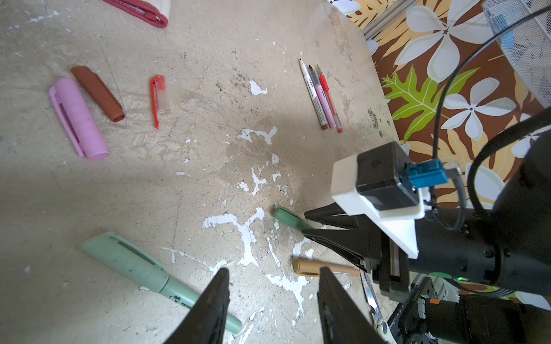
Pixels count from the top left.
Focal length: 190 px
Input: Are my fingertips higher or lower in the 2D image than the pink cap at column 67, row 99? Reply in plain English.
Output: In the 2D image, the fingertips appear lower than the pink cap at column 67, row 99.
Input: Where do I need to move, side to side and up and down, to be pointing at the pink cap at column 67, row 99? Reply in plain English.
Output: The in-plane displacement between the gripper axis and the pink cap at column 67, row 99 amounts to 0.147 m to the left and 0.068 m up.
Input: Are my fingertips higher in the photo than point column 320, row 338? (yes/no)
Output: Yes.
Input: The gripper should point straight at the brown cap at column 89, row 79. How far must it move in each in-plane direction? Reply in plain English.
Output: Depth aside, aligning with the brown cap at column 89, row 79 needs a move of 0.142 m to the left and 0.079 m up.
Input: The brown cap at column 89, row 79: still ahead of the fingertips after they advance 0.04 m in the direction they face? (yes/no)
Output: Yes.
